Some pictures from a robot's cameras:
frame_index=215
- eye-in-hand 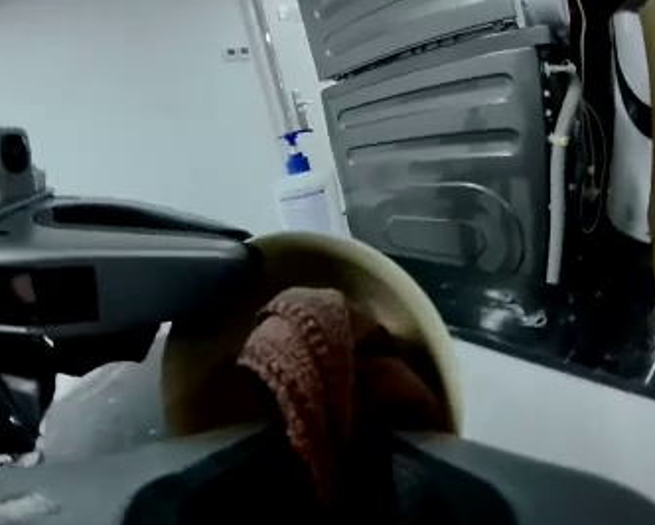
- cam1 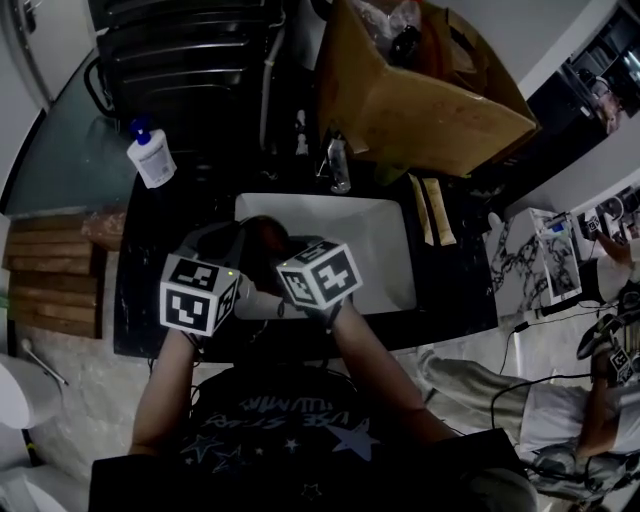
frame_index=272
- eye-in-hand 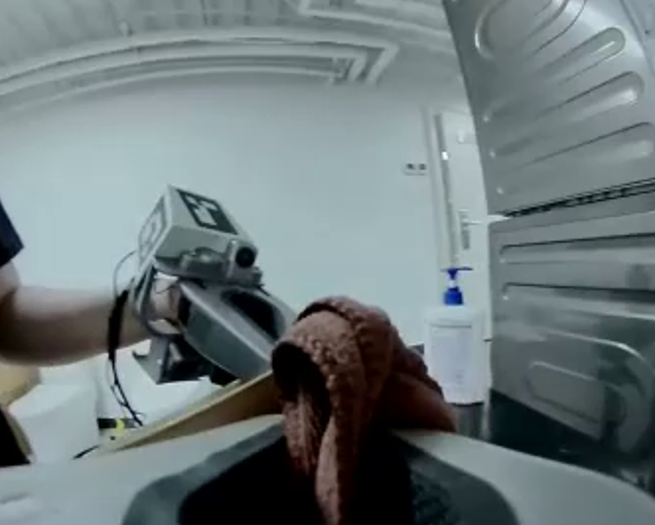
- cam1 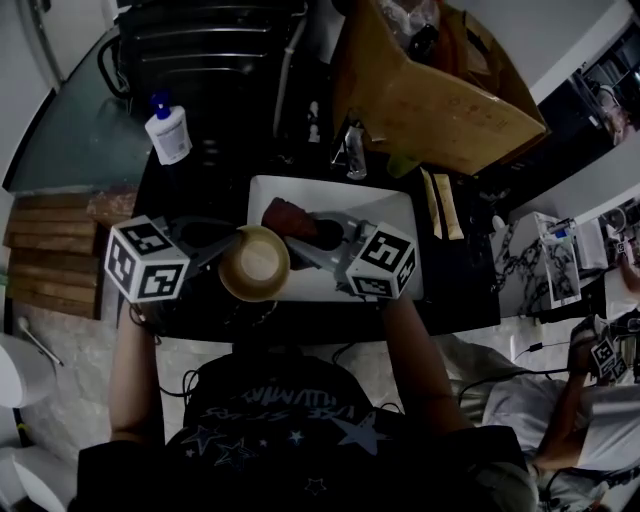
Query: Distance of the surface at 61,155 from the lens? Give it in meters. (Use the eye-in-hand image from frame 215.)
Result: about 1.336 m
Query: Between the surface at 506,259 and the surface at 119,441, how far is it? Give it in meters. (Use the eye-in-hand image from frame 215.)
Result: about 0.680 m
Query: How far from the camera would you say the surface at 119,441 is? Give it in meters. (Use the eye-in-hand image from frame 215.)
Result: about 0.219 m
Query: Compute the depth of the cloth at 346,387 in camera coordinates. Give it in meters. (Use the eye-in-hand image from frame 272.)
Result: about 0.085 m
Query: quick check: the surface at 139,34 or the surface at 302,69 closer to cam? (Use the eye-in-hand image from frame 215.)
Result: the surface at 139,34
